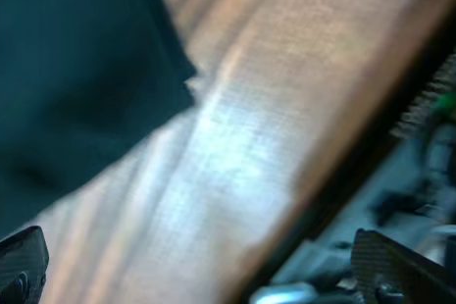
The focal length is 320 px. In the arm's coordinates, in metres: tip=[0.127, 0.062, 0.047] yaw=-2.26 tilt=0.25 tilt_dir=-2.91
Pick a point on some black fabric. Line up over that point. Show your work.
Black fabric: at (45, 68)
Where the gripper would land: (180, 128)
Gap right in the image ~ -0.050 m
Gap up in the image ~ 0.034 m
Image right, in the arm's axes = (cos(yaw), sin(yaw)) = (cos(-2.26), sin(-2.26)) = (-0.636, -0.772)
Image up, in the arm's axes = (-sin(yaw), cos(yaw)) = (0.772, -0.636)
Move = gap right * image right + gap up * image up = -0.050 * (-0.636, -0.772) + 0.034 * (0.772, -0.636) = (0.058, 0.017) m
New position = tip + move = (0.127, 0.062) + (0.058, 0.017) = (0.185, 0.079) m
Length of the move = sqrt(0.058**2 + 0.017**2) = 0.060 m
Lined up before the move (within 0.02 m)? 0.060 >= 0.02, so no
